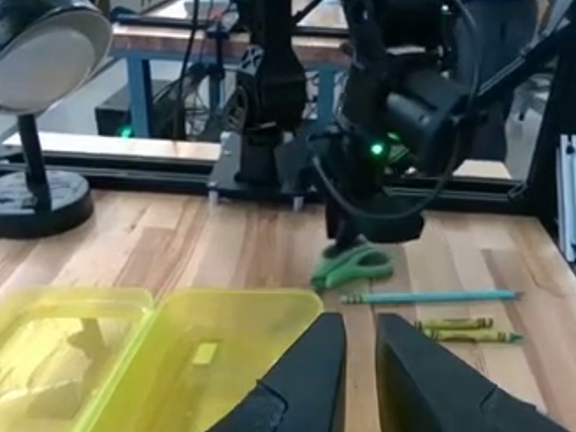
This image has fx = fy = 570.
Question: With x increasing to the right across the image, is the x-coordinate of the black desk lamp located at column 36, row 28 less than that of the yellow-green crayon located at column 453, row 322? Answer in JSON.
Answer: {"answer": "yes"}

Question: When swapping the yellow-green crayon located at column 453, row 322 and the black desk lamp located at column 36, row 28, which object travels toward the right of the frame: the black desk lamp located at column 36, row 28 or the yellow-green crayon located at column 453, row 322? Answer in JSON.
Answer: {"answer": "the black desk lamp"}

